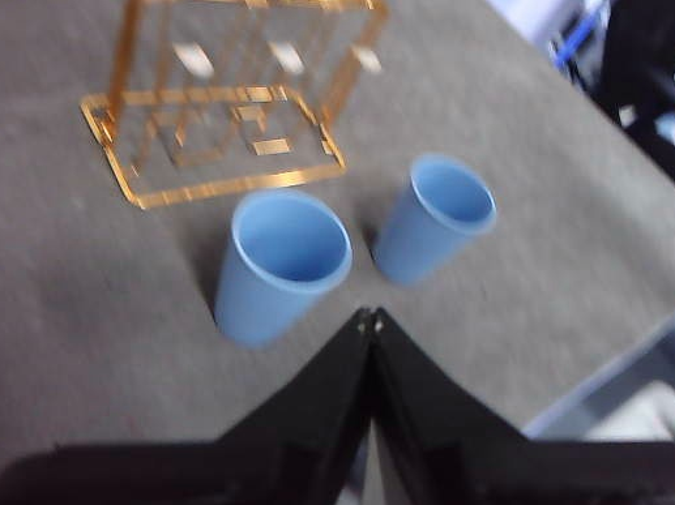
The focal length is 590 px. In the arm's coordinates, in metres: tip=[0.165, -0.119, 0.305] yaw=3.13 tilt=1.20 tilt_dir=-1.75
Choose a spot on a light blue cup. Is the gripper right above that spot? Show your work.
Light blue cup: at (289, 249)
Where the gripper would land: below the image
Offset right in the image: about 0.031 m
Offset up in the image: about 0.227 m
Image right, in the arm's axes = (cos(yaw), sin(yaw)) = (cos(3.13), sin(3.13)) = (-1.000, 0.012)
Image up, in the arm's axes = (-sin(yaw), cos(yaw)) = (-0.012, -1.000)
Move = offset right * image right + offset up * image up = 0.031 * (-1.000, 0.012) + 0.227 * (-0.012, -1.000) = (-0.034, -0.227) m
New position = tip + move = (0.165, -0.119) + (-0.034, -0.227) = (0.131, -0.346) m
Distance to move = sqrt((-0.034)^2 + (-0.227)^2) = 0.230 m
Lined up (within 0.02 m)? 0.230 >= 0.02, so no
